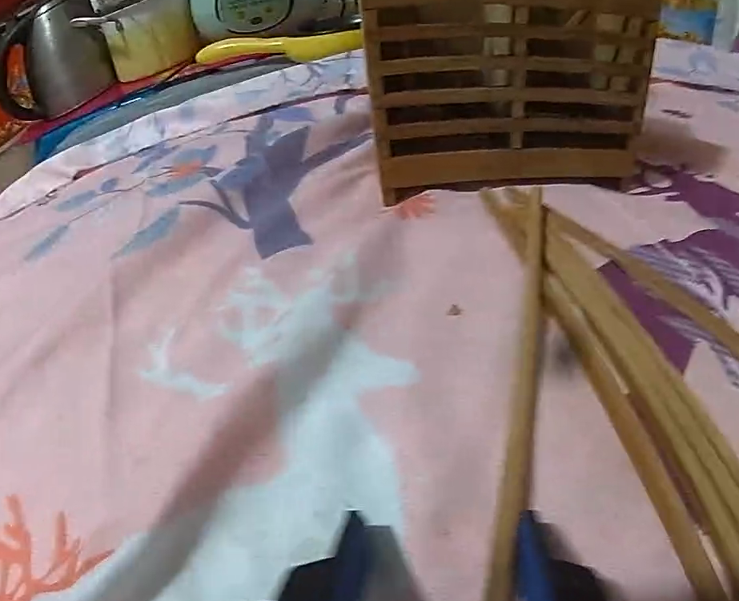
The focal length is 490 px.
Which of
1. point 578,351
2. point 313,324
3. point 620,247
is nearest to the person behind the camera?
point 578,351

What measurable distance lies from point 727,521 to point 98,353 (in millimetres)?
237

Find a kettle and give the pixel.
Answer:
(57, 48)

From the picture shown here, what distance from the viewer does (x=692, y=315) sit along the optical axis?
6.41 inches

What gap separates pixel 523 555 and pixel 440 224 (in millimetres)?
158

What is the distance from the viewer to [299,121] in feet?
1.203

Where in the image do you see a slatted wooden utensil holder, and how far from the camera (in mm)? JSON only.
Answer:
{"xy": [506, 90], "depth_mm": 219}

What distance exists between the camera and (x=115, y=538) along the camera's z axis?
0.406 ft

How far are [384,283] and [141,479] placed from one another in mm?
115

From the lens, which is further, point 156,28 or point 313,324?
point 156,28

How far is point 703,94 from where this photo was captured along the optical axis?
398 millimetres

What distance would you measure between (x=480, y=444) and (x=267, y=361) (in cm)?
7.8

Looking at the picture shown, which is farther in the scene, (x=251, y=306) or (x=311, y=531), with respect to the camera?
(x=251, y=306)

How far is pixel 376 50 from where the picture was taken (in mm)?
206

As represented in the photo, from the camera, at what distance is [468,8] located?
0.637 ft

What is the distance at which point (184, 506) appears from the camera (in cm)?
13.0

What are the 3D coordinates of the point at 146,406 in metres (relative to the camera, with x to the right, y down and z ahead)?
(-0.081, 0.034, 0.161)

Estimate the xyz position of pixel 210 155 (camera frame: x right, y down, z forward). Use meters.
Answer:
(-0.117, -0.109, 0.340)

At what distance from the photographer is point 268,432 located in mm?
146
